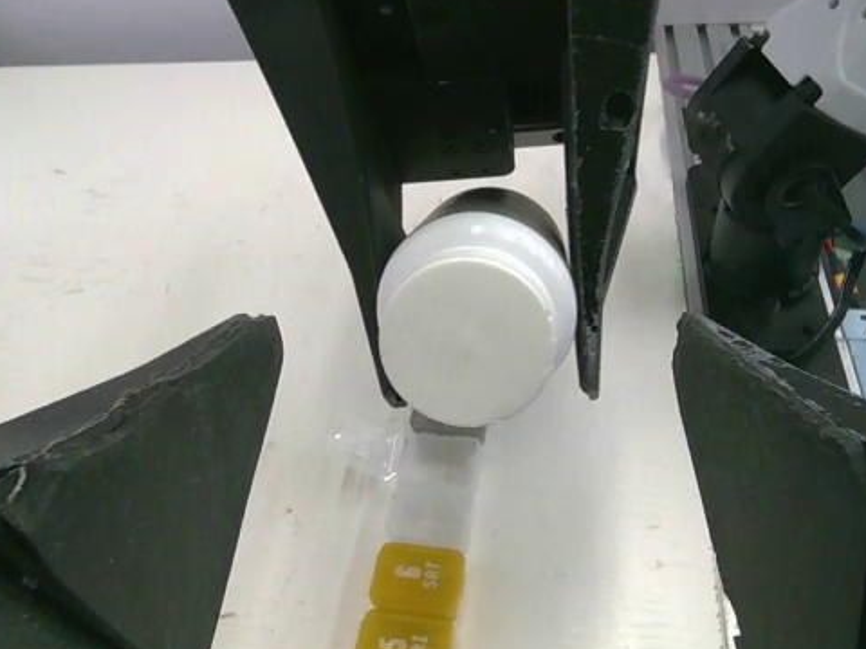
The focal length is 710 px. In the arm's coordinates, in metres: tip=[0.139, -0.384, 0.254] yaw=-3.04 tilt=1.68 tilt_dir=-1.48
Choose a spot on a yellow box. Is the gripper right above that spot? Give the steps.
Yellow box: pixel (396, 644)
Where the gripper would land: (473, 338)
Offset right in the image ≈ -0.053 m
Offset up in the image ≈ 0.002 m
Image right, in the arm's axes = (cos(yaw), sin(yaw)) = (cos(-3.04), sin(-3.04)) = (-0.995, -0.101)
Image up, in the arm's axes = (-sin(yaw), cos(yaw)) = (0.101, -0.995)
Move = offset right × image right + offset up × image up = -0.053 × (-0.995, -0.101) + 0.002 × (0.101, -0.995) = (0.053, 0.003) m
Goal = tip + move = (0.139, -0.384) + (0.053, 0.003) = (0.192, -0.381) m
Distance to move = √(0.053² + 0.003²) = 0.053 m
Lined up (within 0.02 m)? 0.053 ≥ 0.02, so no
